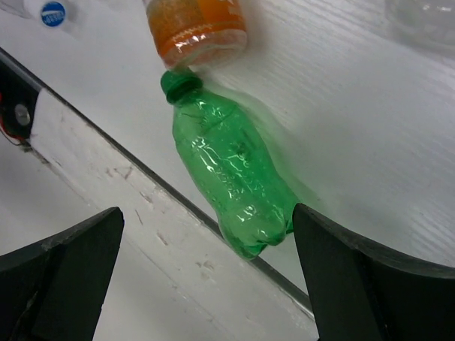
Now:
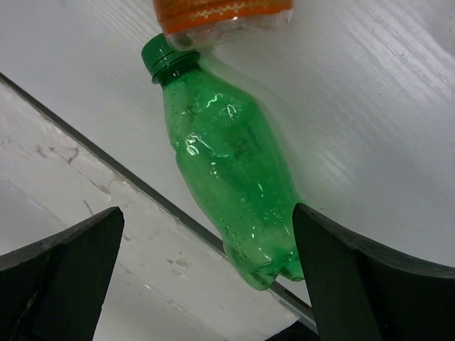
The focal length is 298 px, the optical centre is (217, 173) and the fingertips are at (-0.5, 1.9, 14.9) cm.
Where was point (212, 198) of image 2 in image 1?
[208, 182]
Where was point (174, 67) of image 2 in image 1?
[179, 88]
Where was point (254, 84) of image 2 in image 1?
[242, 96]
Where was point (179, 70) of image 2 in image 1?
[183, 90]
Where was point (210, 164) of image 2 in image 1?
[203, 153]
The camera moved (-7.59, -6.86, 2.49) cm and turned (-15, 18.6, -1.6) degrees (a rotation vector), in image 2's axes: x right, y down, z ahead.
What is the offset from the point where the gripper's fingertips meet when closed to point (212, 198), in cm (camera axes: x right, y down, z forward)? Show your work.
In image 1: (208, 182)
Lens distortion: small
With the camera's turn undone = (208, 182) rotated by (15, -18.6, 1.6) degrees = (105, 98)
Disparity in x = 105 - 212 = -107 px
Pixels from centre = 105 - 217 = -112 px
Depth = (focal length * move right - pixels from centre * move ahead) / disparity = (298 * (-7.59) - (-112) * 2.49) / (-107) = (-2261.82 - (-278.88)) / (-107) = -1982.94 / (-107) = 18.5 cm
Right of the camera = (x - centre x) * depth / focal length = (212 - 217) * 18.5 / 298 = -0.3 cm
Down from the camera = (y - centre y) * depth / focal length = (198 - 173) * 18.5 / 298 = 1.6 cm
From the fingertips = (right, down, depth) - fingertips = (-0.3, 1.6, 18.5) - (-0.5, 1.9, 14.9) = (0.2, -0.3, 3.6) cm
Is that point where the fingertips would close? no
